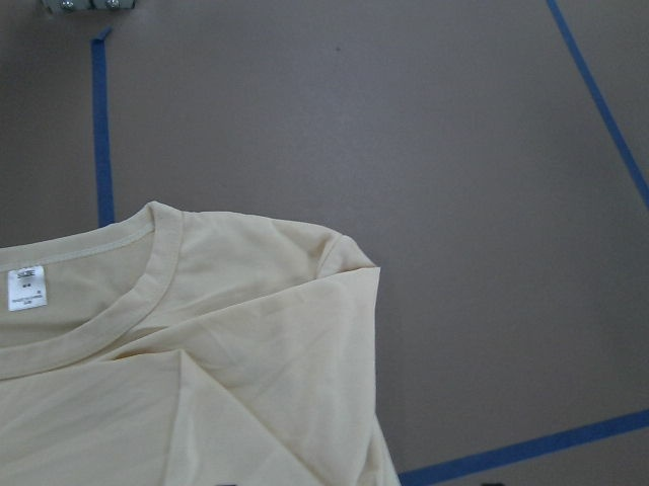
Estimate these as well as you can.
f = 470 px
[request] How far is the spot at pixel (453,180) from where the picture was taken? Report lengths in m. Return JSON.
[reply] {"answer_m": 0.352}
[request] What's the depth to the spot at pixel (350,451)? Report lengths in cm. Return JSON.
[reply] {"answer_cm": 26.1}
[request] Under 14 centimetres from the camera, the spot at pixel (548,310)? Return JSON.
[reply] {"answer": false}
